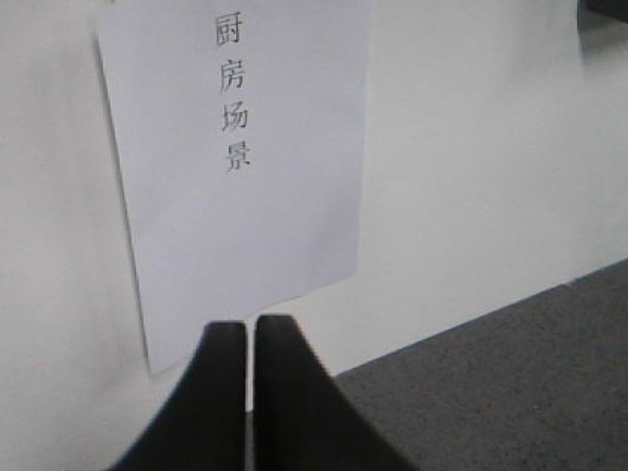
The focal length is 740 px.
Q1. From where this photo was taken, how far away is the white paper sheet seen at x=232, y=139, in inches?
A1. about 20.4 inches

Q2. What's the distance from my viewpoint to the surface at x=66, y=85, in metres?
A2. about 0.450 metres

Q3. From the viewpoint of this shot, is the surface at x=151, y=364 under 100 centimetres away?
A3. yes

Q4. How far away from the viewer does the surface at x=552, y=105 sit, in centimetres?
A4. about 66.8 centimetres

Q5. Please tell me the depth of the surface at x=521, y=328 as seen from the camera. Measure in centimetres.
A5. about 76.2 centimetres

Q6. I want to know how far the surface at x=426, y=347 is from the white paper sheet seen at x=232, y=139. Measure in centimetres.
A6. about 32.9 centimetres

